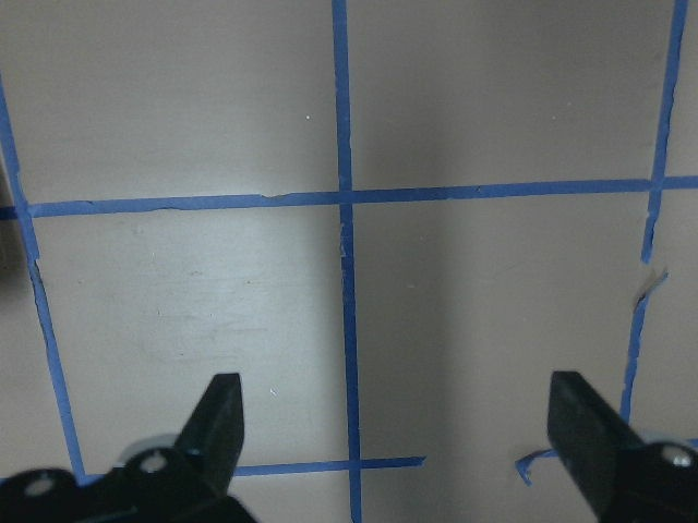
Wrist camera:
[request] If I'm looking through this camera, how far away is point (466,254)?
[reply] about 0.399 metres
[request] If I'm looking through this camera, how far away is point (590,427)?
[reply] about 0.118 metres
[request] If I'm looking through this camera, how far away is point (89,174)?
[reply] about 0.368 metres
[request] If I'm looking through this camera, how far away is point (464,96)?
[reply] about 0.365 metres
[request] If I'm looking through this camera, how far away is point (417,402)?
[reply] about 0.434 metres
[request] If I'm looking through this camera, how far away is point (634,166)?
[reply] about 0.384 metres
